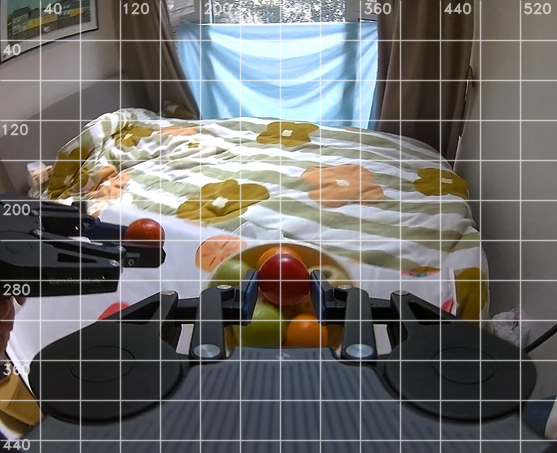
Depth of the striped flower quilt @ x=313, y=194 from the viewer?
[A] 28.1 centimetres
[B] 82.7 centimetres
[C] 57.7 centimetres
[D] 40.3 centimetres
B
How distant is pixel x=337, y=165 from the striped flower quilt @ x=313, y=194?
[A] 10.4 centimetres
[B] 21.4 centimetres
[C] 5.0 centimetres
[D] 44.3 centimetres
B
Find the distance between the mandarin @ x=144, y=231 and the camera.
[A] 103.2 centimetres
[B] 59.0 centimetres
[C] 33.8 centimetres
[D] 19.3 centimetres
D
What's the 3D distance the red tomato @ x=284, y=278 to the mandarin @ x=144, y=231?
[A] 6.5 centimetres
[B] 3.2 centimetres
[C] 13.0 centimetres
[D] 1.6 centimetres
C
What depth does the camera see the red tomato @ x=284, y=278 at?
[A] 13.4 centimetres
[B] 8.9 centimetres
A
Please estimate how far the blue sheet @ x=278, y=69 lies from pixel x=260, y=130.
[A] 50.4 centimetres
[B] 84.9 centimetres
A
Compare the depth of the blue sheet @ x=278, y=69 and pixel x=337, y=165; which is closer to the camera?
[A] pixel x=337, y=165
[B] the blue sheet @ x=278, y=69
A
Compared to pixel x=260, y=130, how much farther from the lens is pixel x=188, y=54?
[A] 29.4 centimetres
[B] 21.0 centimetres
B
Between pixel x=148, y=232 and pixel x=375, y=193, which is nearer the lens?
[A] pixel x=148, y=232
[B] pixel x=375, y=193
A
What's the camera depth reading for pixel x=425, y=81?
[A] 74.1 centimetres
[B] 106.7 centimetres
B
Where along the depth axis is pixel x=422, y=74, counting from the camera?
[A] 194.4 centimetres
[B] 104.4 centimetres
B
